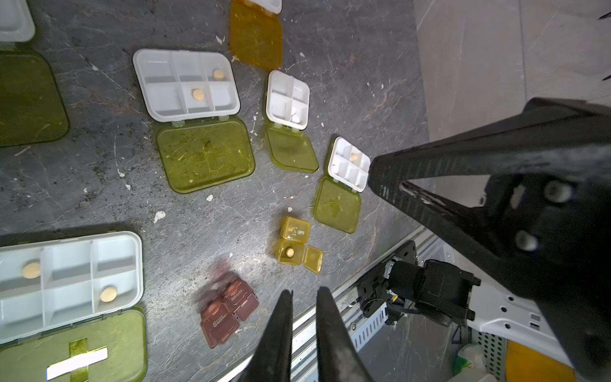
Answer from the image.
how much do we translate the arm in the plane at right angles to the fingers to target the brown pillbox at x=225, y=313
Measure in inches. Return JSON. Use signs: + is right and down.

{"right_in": -3.2, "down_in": 4.9}

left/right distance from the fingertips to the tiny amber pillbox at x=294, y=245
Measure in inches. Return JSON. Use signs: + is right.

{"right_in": -0.5}

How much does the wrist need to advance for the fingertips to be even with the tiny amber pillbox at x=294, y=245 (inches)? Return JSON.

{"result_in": 6.4}

